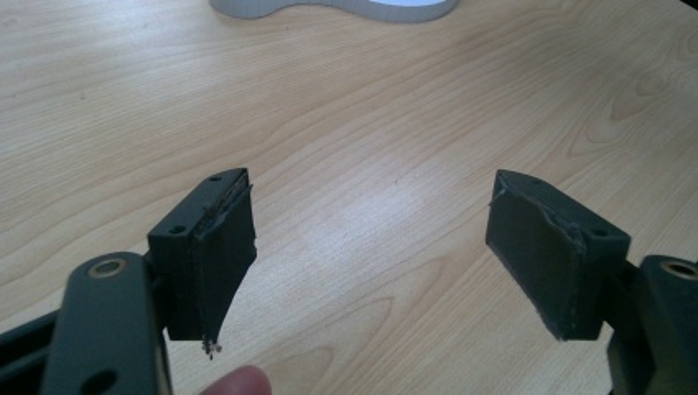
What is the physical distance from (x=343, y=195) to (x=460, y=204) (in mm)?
74

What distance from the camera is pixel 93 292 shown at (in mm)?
63

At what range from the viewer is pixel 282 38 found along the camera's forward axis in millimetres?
280

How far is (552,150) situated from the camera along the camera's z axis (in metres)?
0.261

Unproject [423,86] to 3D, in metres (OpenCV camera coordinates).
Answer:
(0.058, -0.086, 0.277)

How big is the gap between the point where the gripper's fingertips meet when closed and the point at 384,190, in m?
0.114

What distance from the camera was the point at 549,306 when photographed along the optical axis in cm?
8.3

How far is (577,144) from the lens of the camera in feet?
0.887

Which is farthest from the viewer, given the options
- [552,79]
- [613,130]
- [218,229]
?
[552,79]

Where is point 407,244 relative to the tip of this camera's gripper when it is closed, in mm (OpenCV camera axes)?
(28, 31, 95)

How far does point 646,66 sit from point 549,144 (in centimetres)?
18.3

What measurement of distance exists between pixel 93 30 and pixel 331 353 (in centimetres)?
27.3

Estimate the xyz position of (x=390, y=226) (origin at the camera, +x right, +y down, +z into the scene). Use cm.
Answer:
(2.4, 1.6, 20.8)

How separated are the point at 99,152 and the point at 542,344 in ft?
0.869

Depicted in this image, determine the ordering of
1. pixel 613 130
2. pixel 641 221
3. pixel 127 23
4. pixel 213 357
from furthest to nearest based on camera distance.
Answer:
pixel 613 130 → pixel 127 23 → pixel 641 221 → pixel 213 357

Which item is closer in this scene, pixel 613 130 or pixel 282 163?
pixel 282 163

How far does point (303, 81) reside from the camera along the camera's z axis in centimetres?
25.9

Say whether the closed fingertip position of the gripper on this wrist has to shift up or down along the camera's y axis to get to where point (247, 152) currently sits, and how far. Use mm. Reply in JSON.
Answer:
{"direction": "up", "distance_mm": 23}

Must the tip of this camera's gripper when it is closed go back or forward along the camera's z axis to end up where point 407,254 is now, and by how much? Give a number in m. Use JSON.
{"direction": "forward", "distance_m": 0.092}

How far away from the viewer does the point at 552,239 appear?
0.081 m

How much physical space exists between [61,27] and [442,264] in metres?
0.303

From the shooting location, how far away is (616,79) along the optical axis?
0.325 meters

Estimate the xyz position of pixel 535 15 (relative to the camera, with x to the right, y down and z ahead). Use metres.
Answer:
(0.191, -0.187, 0.363)

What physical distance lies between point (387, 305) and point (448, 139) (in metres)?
0.128

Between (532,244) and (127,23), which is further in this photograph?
(127,23)

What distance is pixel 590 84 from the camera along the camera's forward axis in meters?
0.314

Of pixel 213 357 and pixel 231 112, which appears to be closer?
pixel 213 357
